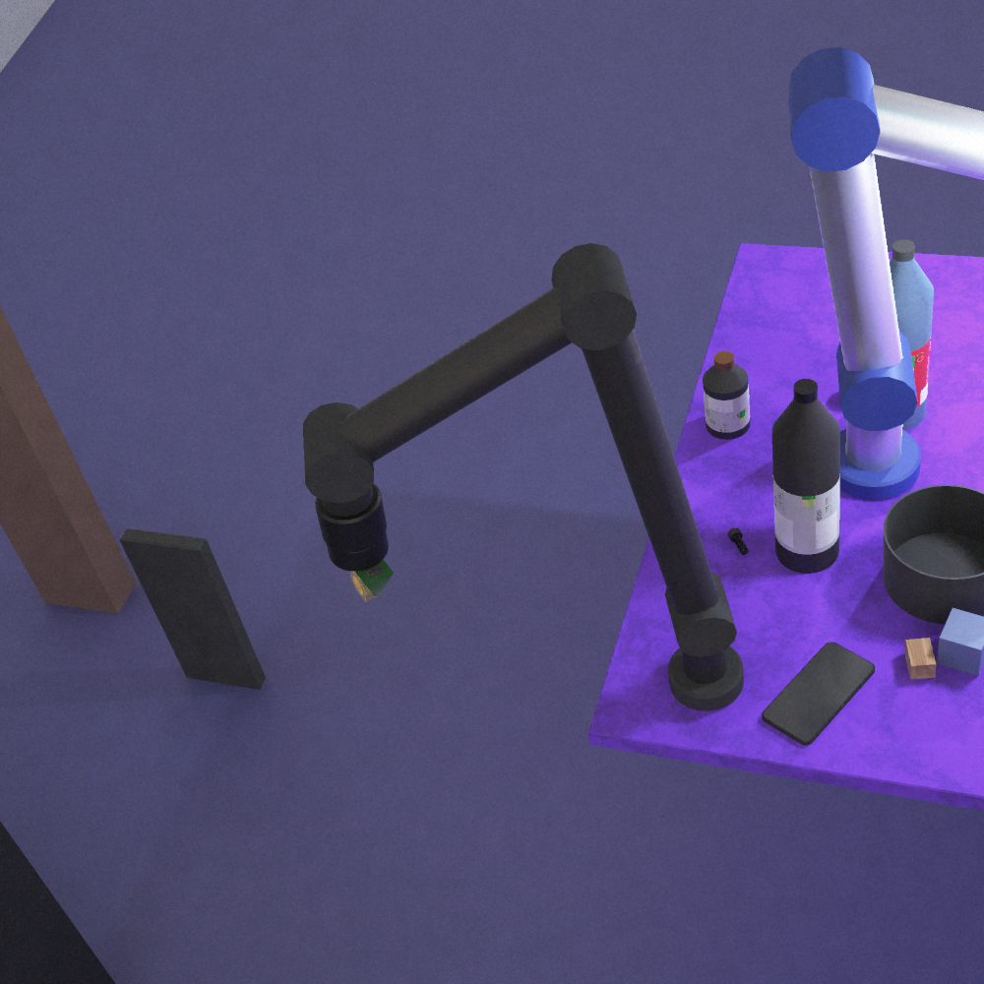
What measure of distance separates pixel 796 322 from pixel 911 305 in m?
0.385

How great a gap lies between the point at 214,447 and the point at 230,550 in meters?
0.383

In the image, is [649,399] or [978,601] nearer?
[649,399]

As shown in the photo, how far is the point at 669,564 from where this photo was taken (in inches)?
70.53

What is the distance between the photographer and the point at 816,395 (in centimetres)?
191.4

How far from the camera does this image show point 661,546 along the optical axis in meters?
1.770

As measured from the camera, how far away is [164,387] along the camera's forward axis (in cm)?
408.2

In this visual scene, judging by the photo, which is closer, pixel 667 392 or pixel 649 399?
pixel 649 399

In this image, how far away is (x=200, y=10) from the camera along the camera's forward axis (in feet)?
18.402

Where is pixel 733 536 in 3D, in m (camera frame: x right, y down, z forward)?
(0.345, 0.064, 2.156)

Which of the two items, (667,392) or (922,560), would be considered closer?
(922,560)

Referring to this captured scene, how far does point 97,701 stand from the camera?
334.5 centimetres

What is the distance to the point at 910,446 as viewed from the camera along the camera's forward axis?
2.195 meters

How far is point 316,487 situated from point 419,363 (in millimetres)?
2393

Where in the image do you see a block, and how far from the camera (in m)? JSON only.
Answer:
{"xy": [962, 642], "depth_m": 1.917}

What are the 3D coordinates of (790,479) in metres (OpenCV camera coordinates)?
(0.392, -0.016, 1.984)

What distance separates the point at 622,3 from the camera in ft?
16.914

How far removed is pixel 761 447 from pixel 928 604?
40.6 centimetres

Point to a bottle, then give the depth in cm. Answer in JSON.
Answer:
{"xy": [806, 482], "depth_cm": 197.7}
